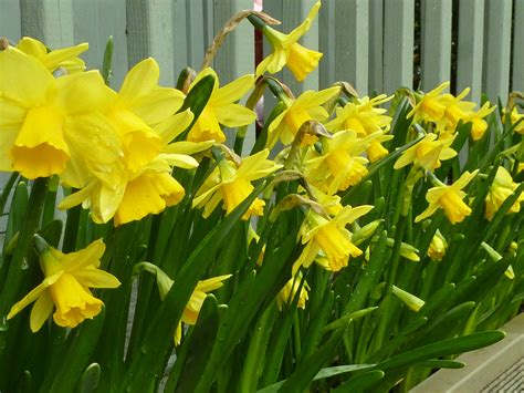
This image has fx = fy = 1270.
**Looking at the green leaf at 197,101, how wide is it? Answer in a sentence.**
The span of the green leaf at 197,101 from edge to edge is 0.5 inches.

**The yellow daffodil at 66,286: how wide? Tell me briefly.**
The width of the yellow daffodil at 66,286 is 2.3 inches.

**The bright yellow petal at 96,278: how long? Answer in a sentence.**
The span of the bright yellow petal at 96,278 along its longest direction is 1.1 inches.

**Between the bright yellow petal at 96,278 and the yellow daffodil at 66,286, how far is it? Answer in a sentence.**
The yellow daffodil at 66,286 and the bright yellow petal at 96,278 sit about 0.8 inches from each other.

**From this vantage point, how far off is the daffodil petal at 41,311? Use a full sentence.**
The camera's distance to the daffodil petal at 41,311 comes out to 29.8 inches.

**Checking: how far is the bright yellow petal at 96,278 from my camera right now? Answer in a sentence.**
Seen from the camera, the bright yellow petal at 96,278 lies at a depth of 29.2 inches.

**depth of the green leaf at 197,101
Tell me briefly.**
The depth of the green leaf at 197,101 is 31.6 inches.

